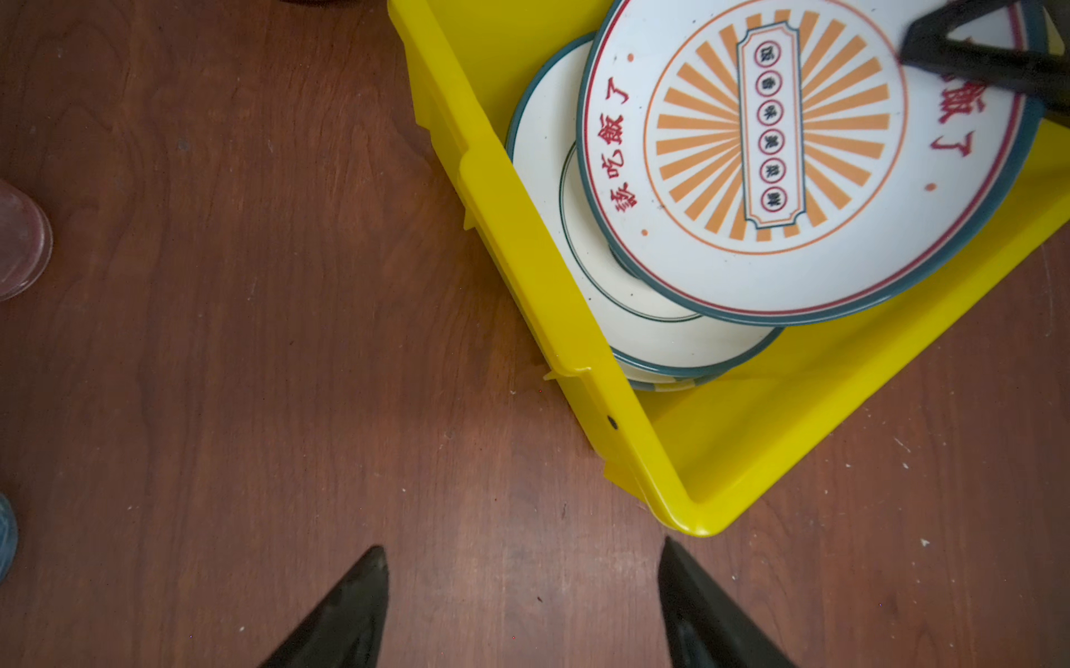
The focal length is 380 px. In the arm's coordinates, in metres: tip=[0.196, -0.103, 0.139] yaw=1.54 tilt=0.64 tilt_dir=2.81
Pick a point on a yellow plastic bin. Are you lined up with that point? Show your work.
Yellow plastic bin: pixel (789, 393)
Going straight down, the gripper lands at: (473, 473)
Gap right in the picture ≈ 0.147 m
Gap up in the picture ≈ 0.042 m
Picture right, in the arm's axes = (cos(yaw), sin(yaw)) = (cos(1.54), sin(1.54)) = (0.031, 1.000)
Picture up, in the arm's axes = (-sin(yaw), cos(yaw)) = (-1.000, 0.031)
Move = gap right · picture right + gap up · picture up = 0.147 · (0.031, 1.000) + 0.042 · (-1.000, 0.031) = (-0.037, 0.148) m
New position = tip + move = (0.196, -0.103) + (-0.037, 0.148) = (0.159, 0.045) m
Length of the move = √((-0.037)² + 0.148²) = 0.153 m
Lined up (within 0.02 m)? 0.153 ≥ 0.02, so no
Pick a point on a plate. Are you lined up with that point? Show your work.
Plate: pixel (793, 170)
Going straight down, the gripper lands at: (473, 473)
Gap right in the picture ≈ 0.155 m
Gap up in the picture ≈ 0.149 m
Picture right, in the arm's axes = (cos(yaw), sin(yaw)) = (cos(1.54), sin(1.54)) = (0.031, 1.000)
Picture up, in the arm's axes = (-sin(yaw), cos(yaw)) = (-1.000, 0.031)
Move = gap right · picture right + gap up · picture up = 0.155 · (0.031, 1.000) + 0.149 · (-1.000, 0.031) = (-0.144, 0.160) m
New position = tip + move = (0.196, -0.103) + (-0.144, 0.160) = (0.052, 0.057) m
Length of the move = √((-0.144)² + 0.160²) = 0.215 m
Lined up (within 0.02 m)? 0.215 ≥ 0.02, so no
